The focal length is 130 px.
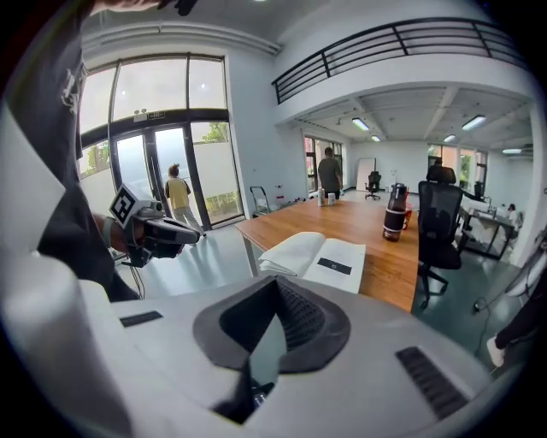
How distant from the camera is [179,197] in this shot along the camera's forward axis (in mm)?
1983

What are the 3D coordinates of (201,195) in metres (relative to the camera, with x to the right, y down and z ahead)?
(-1.631, -0.409, 2.601)

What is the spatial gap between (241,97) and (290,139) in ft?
5.787

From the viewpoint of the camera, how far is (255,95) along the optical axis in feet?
8.454

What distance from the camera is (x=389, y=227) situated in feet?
1.539

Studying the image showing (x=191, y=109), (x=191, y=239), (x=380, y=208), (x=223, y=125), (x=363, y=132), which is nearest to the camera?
(x=191, y=239)

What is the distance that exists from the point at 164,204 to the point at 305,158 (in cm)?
413.9

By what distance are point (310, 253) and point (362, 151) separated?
7512 millimetres

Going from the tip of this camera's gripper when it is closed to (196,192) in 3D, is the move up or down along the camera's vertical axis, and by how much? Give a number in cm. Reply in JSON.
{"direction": "up", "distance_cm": 53.1}

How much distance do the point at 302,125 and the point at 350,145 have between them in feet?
13.039

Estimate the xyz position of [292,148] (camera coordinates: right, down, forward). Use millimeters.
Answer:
(522, -1983, 3640)

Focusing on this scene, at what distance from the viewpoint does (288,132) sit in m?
3.430

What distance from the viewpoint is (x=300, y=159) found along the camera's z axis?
153.92 inches

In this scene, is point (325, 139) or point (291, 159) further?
point (325, 139)

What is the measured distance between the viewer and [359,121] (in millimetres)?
2549

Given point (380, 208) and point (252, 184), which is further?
point (252, 184)

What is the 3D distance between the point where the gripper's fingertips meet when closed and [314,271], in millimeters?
318

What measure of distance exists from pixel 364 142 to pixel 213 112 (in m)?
6.732

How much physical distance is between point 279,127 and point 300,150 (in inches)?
39.81

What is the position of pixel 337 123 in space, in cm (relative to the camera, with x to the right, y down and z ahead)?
(169.1, -247.9, 291.8)

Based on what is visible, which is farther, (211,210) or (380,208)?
(211,210)

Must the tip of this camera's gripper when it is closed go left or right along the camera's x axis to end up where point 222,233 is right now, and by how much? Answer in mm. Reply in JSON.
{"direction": "left", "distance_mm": 1163}

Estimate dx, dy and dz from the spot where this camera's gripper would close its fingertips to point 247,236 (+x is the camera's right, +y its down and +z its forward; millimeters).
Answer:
(-164, 84, 665)

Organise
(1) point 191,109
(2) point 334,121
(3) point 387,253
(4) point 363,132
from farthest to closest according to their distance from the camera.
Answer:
(4) point 363,132 → (2) point 334,121 → (1) point 191,109 → (3) point 387,253

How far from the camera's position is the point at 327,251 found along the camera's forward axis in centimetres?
44.8

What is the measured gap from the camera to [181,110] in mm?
1926

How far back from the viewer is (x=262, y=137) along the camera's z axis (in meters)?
2.977
